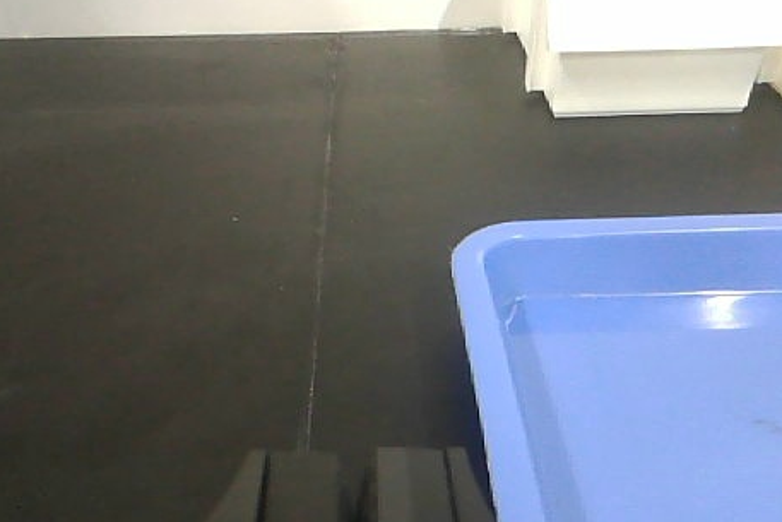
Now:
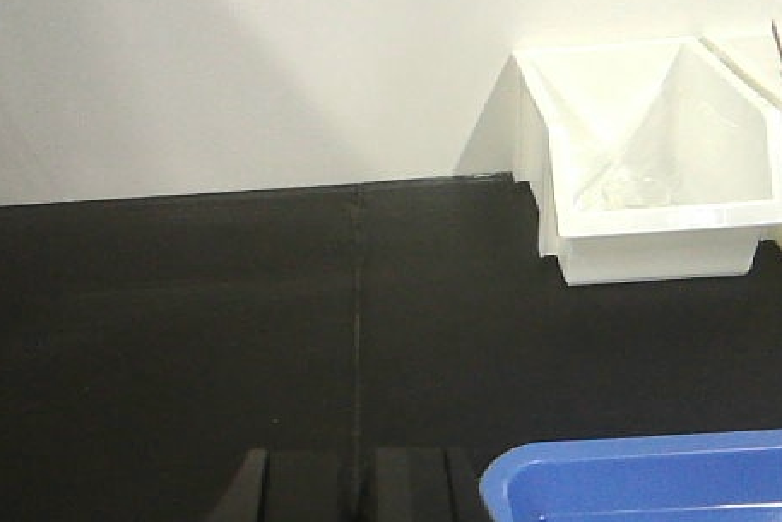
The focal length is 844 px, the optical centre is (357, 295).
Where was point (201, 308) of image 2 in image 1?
[161, 127]
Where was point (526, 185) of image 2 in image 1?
[514, 35]
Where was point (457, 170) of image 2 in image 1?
[443, 22]
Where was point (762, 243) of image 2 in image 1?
[758, 86]
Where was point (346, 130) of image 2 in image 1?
out of view
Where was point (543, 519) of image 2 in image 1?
[520, 300]
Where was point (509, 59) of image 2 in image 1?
out of view
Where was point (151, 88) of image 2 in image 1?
out of view
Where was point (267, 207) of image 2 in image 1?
[238, 49]
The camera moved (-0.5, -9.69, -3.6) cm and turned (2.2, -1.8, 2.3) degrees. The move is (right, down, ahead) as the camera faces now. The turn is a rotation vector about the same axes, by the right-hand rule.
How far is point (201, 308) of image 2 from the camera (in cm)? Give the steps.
Same point in image 1: (161, 127)
Lens distortion: small
With the camera's turn undone = (161, 127) rotated by (-2.2, 1.8, -2.3) degrees = (184, 169)
Disparity in y = 169 - 308 = -139 px
Pixels from centre = 169 - 295 = -126 px
Depth = (focal length · move down - pixels from centre · move ahead) / disparity = (844 · (-9.69) - (-126) · (-3.6)) / (-139) = (-8178.36 - 453.6) / (-139) = -8631.96 / (-139) = 62.1 cm
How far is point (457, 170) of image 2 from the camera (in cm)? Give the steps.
Same point in image 1: (443, 22)
Lens distortion: small
With the camera's turn undone = (443, 22) rotated by (-2.2, 1.8, -2.3) degrees = (458, 53)
Disparity in y = 53 - 170 = -117 px
Pixels from centre = 53 - 295 = -242 px
Depth = (focal length · move down - pixels from centre · move ahead) / disparity = (844 · (-9.69) - (-242) · (-3.6)) / (-117) = (-8178.36 - 871.2) / (-117) = -9049.56 / (-117) = 77.3 cm
